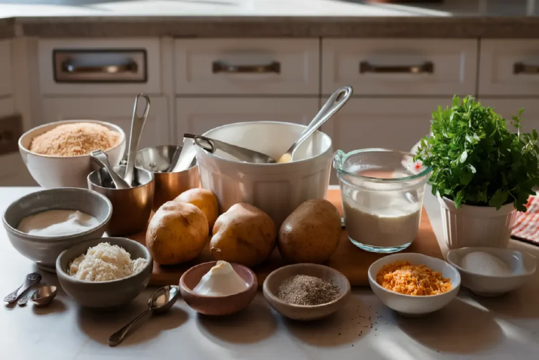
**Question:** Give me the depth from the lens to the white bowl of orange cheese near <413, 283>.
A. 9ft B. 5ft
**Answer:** B

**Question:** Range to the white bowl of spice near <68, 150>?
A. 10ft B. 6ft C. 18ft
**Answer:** B

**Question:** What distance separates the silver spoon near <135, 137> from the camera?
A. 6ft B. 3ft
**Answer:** A

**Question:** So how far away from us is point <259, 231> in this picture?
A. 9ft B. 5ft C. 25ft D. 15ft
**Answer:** B

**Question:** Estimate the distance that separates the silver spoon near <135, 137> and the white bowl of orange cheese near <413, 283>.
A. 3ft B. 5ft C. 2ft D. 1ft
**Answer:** C

